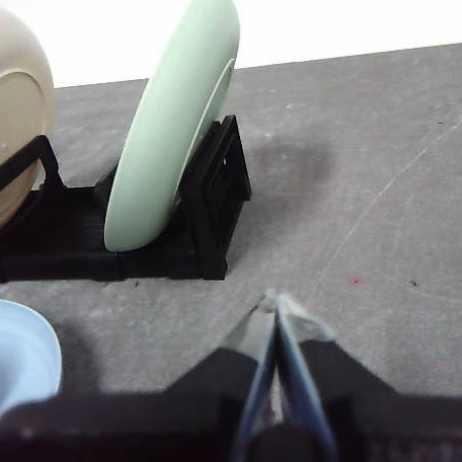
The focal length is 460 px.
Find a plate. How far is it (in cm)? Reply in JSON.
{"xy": [182, 97], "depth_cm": 24.4}
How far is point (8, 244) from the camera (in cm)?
36.8
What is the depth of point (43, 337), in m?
0.281
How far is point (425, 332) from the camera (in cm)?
26.2
